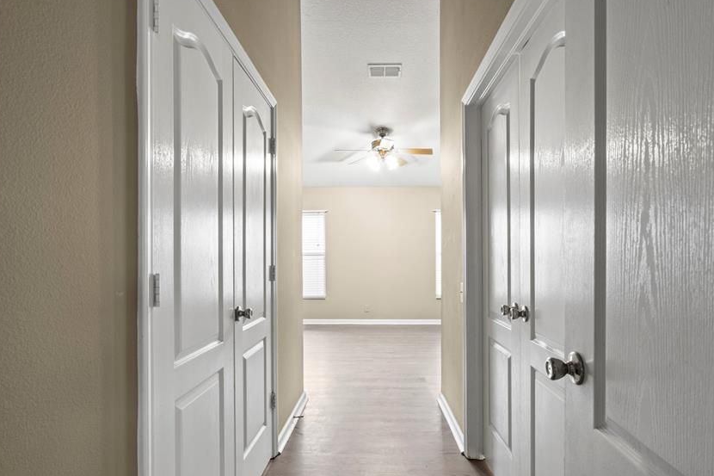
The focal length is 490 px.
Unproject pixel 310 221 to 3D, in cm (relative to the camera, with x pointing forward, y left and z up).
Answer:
(895, 85, 29)

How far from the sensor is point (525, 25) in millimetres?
1792

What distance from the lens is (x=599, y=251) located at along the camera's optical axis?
84 cm

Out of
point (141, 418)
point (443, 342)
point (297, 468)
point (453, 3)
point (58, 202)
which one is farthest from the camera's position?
point (443, 342)

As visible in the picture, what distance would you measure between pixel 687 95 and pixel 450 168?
2.73 metres

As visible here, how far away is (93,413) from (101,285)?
28cm

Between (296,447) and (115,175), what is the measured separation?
7.56 ft

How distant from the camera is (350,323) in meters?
8.81

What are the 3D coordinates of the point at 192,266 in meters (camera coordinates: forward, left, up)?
(1.61, 0.54, -0.09)

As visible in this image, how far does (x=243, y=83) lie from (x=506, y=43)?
3.82 ft

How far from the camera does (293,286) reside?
354 centimetres

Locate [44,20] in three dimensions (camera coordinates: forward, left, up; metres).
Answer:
(0.93, 0.58, 0.40)

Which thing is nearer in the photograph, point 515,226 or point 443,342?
point 515,226

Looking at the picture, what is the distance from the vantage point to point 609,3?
83cm

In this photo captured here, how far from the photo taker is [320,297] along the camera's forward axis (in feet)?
29.2

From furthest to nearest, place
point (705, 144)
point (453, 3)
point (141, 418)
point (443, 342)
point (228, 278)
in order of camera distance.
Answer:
point (443, 342) > point (453, 3) > point (228, 278) > point (141, 418) > point (705, 144)

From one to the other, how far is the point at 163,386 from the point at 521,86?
1.69 meters

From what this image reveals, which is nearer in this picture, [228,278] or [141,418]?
[141,418]

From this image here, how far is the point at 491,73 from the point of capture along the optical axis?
2.32 metres

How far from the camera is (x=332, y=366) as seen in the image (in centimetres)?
535

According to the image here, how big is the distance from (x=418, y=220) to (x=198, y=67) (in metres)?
7.38

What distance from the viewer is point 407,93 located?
5278 mm

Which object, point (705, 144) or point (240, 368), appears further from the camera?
point (240, 368)
